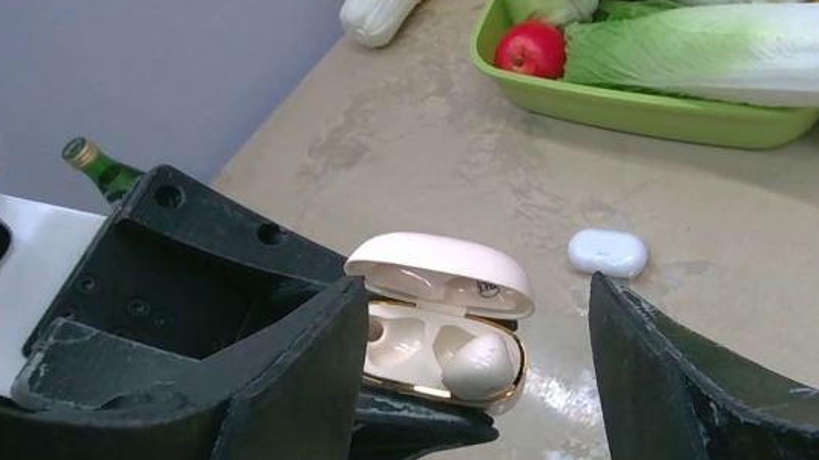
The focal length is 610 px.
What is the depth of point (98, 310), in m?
0.17
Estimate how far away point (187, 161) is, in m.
0.76
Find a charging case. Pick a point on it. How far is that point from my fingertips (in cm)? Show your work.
Where the fingertips would meet: at (475, 287), depth ~ 14.9 cm
Charging case: at (444, 282), depth ~ 16.2 cm
Ahead = object depth - fingertip depth = 16.2 - 14.9 = 1.3 cm
Right of the fingertips ~ -0.9 cm
Down from the fingertips ~ 0.0 cm
Straight-line distance = sqrt(ahead**2 + right**2 + down**2) = sqrt(1.3**2 + (-0.9)**2 + 0.0**2) = 1.6 cm
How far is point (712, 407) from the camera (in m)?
0.07
